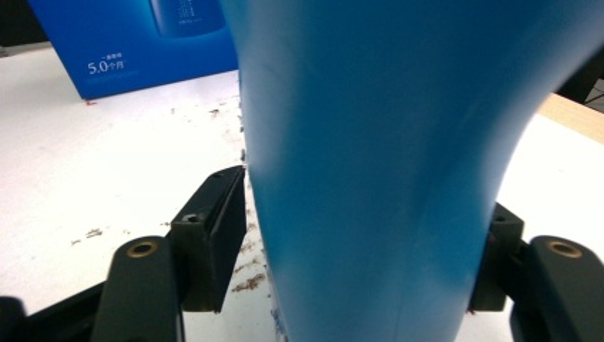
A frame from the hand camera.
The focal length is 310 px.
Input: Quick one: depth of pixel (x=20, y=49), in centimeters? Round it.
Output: about 143 cm
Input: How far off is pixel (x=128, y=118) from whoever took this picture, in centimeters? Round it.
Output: about 28 cm
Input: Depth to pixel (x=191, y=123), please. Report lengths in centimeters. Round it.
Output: about 27 cm
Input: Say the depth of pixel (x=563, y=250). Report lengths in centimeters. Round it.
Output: about 7 cm
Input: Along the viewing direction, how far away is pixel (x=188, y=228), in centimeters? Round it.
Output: about 7 cm
